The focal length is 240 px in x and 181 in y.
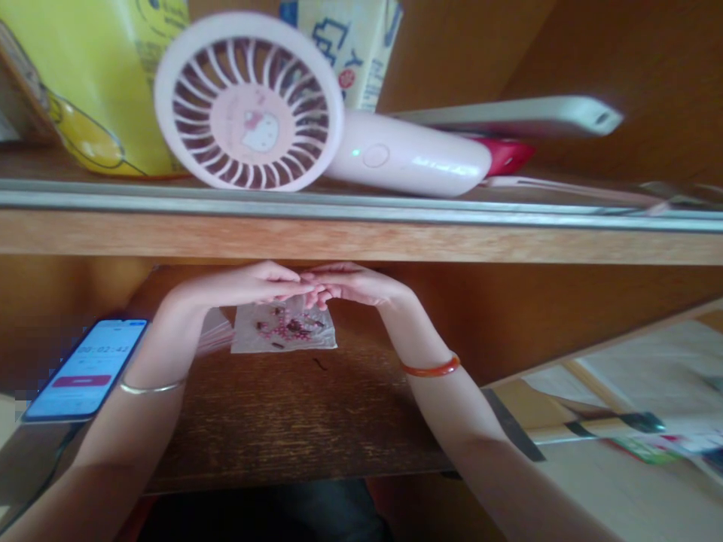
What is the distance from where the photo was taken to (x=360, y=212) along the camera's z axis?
0.095 metres

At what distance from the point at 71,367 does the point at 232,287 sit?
0.269m

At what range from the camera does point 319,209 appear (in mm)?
90

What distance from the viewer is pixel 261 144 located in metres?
0.081

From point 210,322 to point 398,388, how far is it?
30.9 cm

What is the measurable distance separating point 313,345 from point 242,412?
153mm

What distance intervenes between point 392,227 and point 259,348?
35.2 cm

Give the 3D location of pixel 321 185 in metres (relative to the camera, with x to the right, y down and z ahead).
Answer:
(-0.021, -0.060, 0.127)

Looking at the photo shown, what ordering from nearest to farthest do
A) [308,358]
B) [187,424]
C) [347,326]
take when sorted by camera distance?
[187,424] → [308,358] → [347,326]

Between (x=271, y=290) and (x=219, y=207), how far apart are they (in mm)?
154

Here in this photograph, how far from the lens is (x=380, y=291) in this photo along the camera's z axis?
0.921 feet

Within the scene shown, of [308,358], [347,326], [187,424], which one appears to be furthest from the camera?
[347,326]

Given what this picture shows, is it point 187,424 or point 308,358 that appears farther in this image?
point 308,358

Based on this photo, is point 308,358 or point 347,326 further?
point 347,326

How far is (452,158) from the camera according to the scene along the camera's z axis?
4.67 inches

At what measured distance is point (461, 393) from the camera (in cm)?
29.1

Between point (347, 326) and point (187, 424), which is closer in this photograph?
point (187, 424)

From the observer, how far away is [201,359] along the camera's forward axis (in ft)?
0.999

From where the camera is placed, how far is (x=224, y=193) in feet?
0.283

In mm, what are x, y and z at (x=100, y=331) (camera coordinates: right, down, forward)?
(-362, 115, 255)

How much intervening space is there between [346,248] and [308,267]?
0.597 feet

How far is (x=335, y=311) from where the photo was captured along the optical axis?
464 millimetres

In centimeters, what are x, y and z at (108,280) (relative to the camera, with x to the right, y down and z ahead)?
(-39.0, 1.9, 28.7)
